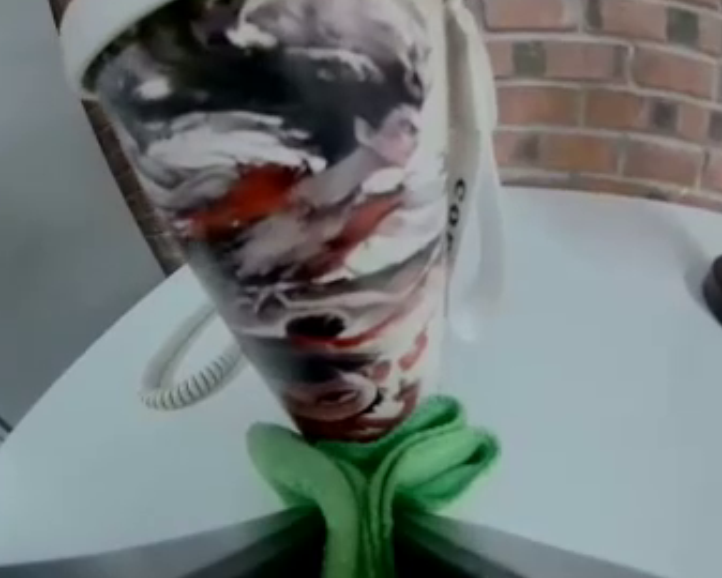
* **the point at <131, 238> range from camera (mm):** 666
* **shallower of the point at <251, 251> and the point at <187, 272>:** point at <251, 251>
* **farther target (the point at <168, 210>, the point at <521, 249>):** point at <521, 249>
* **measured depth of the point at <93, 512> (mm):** 133
